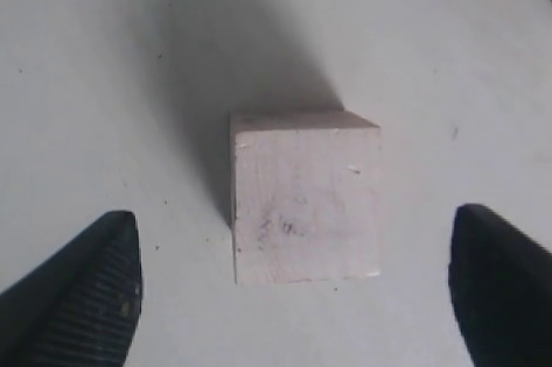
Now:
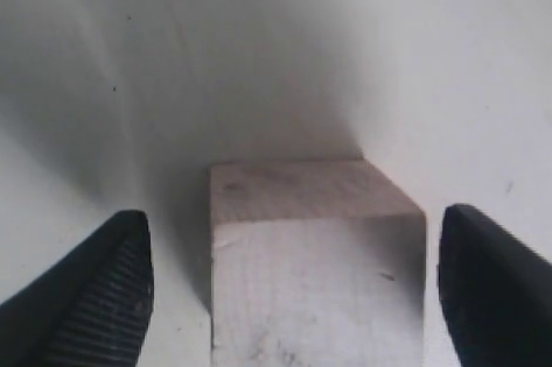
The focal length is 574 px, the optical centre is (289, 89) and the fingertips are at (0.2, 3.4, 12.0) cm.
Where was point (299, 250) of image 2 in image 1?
[294, 151]
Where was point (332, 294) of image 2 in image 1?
[317, 183]
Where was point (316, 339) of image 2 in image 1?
[307, 214]
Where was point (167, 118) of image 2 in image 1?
[198, 76]
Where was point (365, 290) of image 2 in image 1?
[340, 181]
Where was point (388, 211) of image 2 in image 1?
[355, 127]
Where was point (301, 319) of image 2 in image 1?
[296, 200]
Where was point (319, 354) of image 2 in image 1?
[309, 225]
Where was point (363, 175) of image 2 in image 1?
[342, 116]
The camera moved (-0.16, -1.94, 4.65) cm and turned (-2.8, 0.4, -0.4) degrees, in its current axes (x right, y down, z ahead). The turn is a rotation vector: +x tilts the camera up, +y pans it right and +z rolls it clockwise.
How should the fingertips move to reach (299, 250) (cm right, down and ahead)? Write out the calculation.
Match in image 1: (294, 151)
Lens distortion: small
Corrected for the turn = (294, 151) rotated by (2.8, -0.4, 0.4) degrees = (290, 123)
Parallax in y = 123 - 250 = -127 px
Pixels from centre = 123 - 89 = 34 px
Depth = (focal length * move down - pixels from centre * move ahead) / parallax = (574 * (-1.94) - 34 * 4.65) / (-127) = (-1113.56 - 158.1) / (-127) = -1271.66 / (-127) = 10.0 cm
Right of the camera = (x - centre x) * depth / focal length = (299 - 289) * 10.0 / 574 = 0.2 cm
Down from the camera = (y - centre y) * depth / focal length = (250 - 89) * 10.0 / 574 = 2.8 cm
From the fingertips = (right, down, depth) - fingertips = (0.2, 2.8, 10.0) - (0.2, 3.4, 12.0) = (0.0, -0.6, -2.0) cm
Between the fingers? maybe
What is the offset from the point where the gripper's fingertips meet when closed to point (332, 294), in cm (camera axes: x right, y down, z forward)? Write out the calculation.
Match in image 1: (317, 183)
Lens distortion: small
Corrected for the turn = (317, 183) rotated by (2.8, -0.4, 0.4) degrees = (312, 155)
Parallax in y = 155 - 294 = -139 px
Pixels from centre = 155 - 89 = 66 px
Depth = (focal length * move down - pixels from centre * move ahead) / parallax = (574 * (-1.94) - 66 * 4.65) / (-139) = (-1113.56 - 306.9) / (-139) = -1420.46 / (-139) = 10.2 cm
Right of the camera = (x - centre x) * depth / focal length = (332 - 289) * 10.2 / 574 = 0.8 cm
Down from the camera = (y - centre y) * depth / focal length = (294 - 89) * 10.2 / 574 = 3.6 cm
From the fingertips = (right, down, depth) - fingertips = (0.8, 3.6, 10.2) - (0.2, 3.4, 12.0) = (0.6, 0.2, -1.8) cm
Between the fingers? yes
